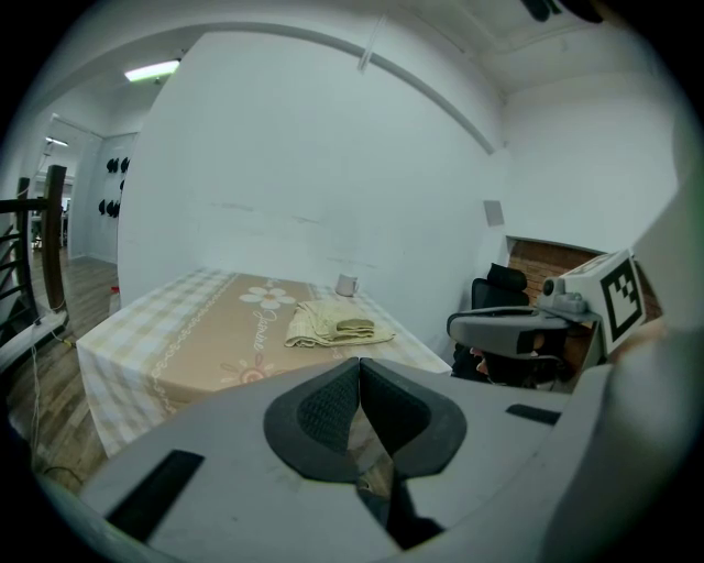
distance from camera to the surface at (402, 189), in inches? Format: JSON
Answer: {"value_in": 32.4}
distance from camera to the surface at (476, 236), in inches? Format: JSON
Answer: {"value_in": 45.1}
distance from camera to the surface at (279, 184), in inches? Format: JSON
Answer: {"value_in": 24.5}
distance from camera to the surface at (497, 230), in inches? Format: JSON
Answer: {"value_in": 43.5}
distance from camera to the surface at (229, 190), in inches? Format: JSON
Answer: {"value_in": 21.7}
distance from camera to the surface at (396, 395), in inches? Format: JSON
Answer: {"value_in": 2.7}
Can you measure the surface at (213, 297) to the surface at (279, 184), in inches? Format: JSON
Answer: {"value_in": 20.6}
